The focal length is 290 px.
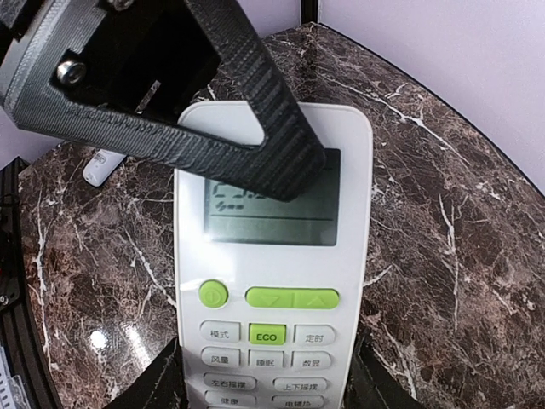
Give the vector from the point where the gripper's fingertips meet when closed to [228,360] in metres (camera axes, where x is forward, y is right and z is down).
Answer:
(-0.015, -0.011, -0.005)

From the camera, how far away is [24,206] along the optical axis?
0.375 metres

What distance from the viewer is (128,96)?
0.104m

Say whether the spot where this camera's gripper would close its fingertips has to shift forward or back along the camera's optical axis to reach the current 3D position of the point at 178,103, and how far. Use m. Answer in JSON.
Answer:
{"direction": "forward", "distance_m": 0.021}

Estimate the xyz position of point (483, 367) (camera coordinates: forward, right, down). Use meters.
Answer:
(0.220, 0.238, 0.177)

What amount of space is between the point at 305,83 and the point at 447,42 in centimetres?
26.0

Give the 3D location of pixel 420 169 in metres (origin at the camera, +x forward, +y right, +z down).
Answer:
(0.350, 0.208, -0.047)

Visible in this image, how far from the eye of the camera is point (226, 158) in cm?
7.1

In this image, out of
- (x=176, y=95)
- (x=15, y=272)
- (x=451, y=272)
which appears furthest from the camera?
(x=15, y=272)

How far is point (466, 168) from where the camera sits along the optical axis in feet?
1.135

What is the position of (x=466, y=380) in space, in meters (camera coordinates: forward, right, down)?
(0.218, 0.213, 0.185)

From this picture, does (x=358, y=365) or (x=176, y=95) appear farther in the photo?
(x=176, y=95)

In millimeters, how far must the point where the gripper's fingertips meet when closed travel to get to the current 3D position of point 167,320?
225

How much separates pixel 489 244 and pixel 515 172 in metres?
0.156

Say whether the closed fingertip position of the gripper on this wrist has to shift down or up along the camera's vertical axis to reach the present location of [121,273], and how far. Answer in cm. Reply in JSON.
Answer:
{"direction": "down", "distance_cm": 2.9}

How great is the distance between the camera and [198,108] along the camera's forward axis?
75mm

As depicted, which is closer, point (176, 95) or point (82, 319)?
point (176, 95)

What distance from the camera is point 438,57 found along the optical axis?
39.9 cm

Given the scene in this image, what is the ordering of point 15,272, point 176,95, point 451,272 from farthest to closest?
1. point 15,272
2. point 451,272
3. point 176,95

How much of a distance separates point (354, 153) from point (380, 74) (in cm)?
47.3

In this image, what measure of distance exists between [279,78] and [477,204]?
377 millimetres

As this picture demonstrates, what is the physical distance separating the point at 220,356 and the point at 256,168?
0.184ft

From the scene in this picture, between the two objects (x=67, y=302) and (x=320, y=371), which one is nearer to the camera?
(x=320, y=371)

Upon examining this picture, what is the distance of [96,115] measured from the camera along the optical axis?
0.063 meters

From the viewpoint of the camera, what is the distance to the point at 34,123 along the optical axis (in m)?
0.060

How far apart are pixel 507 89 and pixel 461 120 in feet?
0.323

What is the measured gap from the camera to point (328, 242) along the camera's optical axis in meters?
0.076
